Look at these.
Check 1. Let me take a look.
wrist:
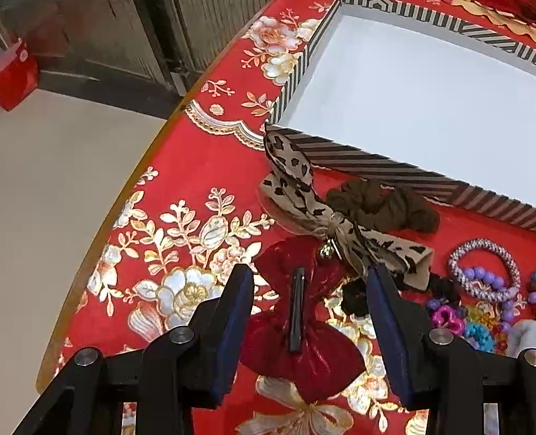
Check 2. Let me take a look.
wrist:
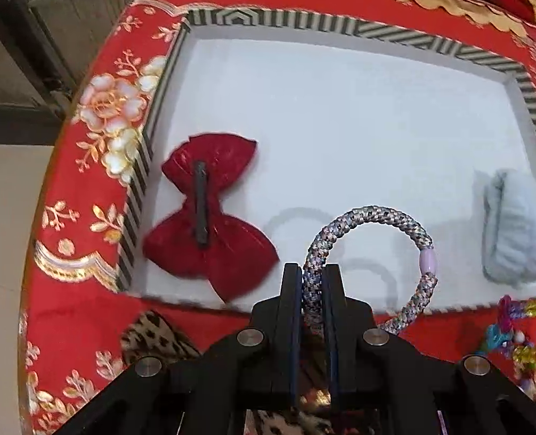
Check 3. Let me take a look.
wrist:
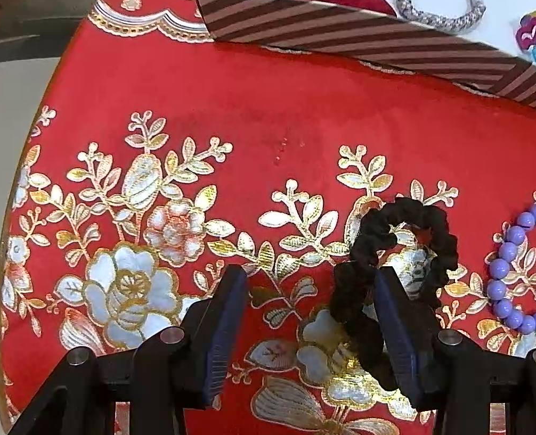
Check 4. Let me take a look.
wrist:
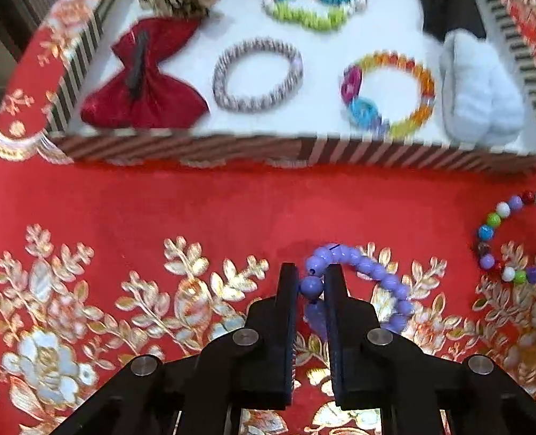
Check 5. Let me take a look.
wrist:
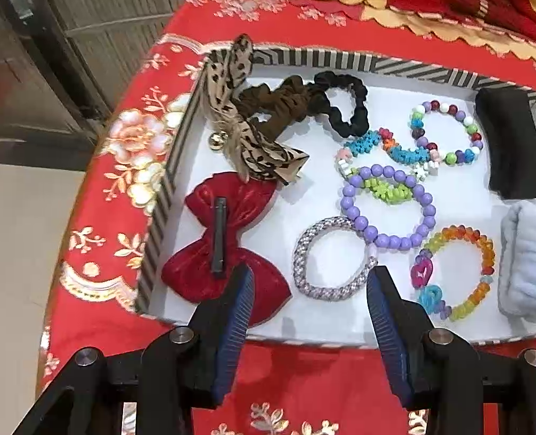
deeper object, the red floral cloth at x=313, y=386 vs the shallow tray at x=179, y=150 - The shallow tray.
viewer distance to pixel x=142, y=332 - 8.4 in.
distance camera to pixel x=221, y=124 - 9.9 in.
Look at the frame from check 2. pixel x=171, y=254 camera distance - 7.8 in.
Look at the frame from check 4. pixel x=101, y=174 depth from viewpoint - 7.2 in.
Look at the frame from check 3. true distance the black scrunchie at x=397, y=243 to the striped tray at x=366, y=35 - 3.5 in.
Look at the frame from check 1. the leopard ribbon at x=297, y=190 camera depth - 8.5 in.
